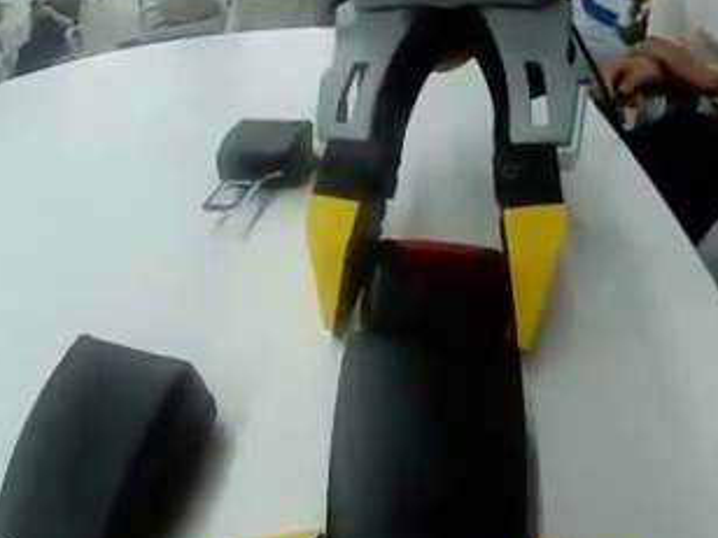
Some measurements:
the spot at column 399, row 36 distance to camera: 17.7 cm
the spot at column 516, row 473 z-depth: 10.2 cm
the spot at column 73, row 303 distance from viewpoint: 20.6 cm
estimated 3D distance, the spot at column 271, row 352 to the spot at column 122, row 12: 468.9 cm
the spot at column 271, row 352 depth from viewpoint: 17.9 cm
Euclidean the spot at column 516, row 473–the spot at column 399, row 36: 15.9 cm
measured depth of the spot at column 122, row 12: 364.2 cm
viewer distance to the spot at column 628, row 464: 13.3 cm
